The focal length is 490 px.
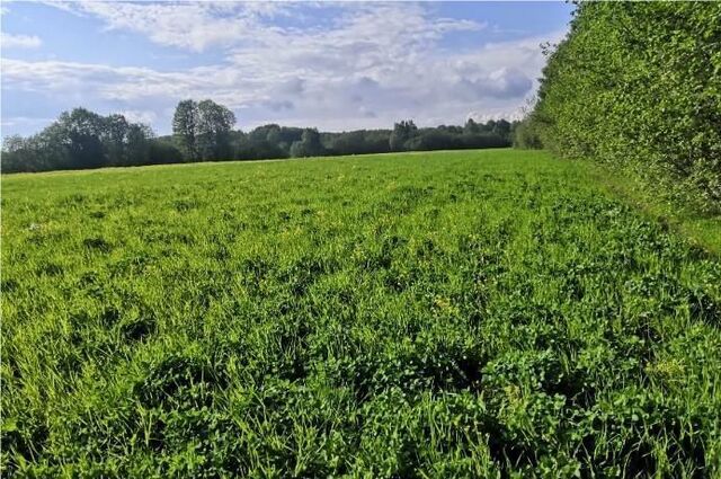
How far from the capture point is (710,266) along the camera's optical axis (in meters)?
7.22

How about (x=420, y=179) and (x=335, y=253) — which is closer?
(x=335, y=253)

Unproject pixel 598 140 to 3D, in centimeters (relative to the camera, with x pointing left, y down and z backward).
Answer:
(-821, -342, -1697)

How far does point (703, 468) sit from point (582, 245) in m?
5.95

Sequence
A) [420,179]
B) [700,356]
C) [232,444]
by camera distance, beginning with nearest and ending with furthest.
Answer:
[232,444]
[700,356]
[420,179]

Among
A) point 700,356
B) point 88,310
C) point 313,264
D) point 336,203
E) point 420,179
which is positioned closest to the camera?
point 700,356

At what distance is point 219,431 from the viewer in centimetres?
396

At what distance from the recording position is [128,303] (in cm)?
707

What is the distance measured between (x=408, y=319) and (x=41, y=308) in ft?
17.7

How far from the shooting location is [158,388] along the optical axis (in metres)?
4.72

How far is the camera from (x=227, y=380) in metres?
4.85

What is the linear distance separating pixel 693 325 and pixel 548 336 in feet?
5.53

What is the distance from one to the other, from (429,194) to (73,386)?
45.2 ft

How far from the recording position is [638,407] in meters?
3.79

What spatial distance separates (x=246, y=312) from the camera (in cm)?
641

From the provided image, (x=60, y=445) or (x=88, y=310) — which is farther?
(x=88, y=310)

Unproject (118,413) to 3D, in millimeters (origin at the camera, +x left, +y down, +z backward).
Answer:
(2119, 1521, -4316)

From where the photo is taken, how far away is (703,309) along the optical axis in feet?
19.2

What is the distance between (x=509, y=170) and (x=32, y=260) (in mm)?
23769

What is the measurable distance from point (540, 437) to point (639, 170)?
10.0 metres

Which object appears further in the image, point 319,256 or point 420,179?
point 420,179

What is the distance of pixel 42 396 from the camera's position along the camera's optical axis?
4.87 m

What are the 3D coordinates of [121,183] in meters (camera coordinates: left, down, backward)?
(14.30, -3.37, -29.41)
